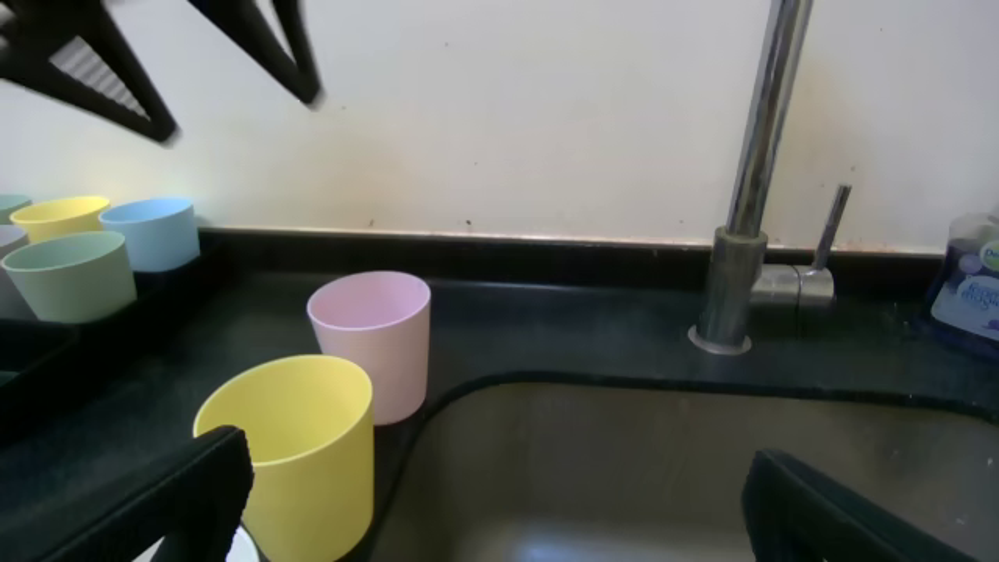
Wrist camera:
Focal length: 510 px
Operator: How far are the tips of the gripper jaws from the faucet? Use cm. No need to be exact.
Robot: 33 centimetres
Operator: Estimate the straight-line distance from the gripper tips to the yellow cup seen at (297, 400). Use cm. No need to be exact.
Robot: 20 centimetres
